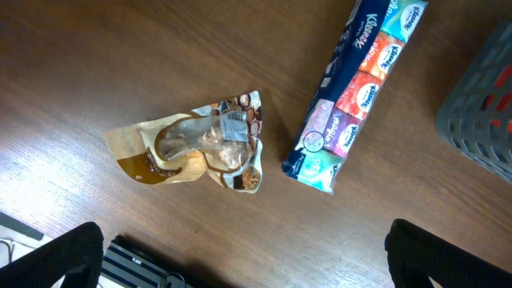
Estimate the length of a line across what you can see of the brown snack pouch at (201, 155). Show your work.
Physical size ≈ 17.7 cm
Edges: (128, 175), (259, 140)
Size in pixels = √((259 - 128)² + (175 - 140)²) = 136 px
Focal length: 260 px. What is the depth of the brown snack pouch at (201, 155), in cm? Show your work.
Depth = focal length × physical size / size in pixels = 260 × 17.7 / 136 = 33.8 cm
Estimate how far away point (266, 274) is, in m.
0.42
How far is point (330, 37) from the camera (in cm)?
36.9
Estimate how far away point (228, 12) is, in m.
0.37
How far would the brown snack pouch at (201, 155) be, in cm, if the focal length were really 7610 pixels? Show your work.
Depth = focal length × physical size / size in pixels = 7610 × 17.7 / 136 = 990.4 cm
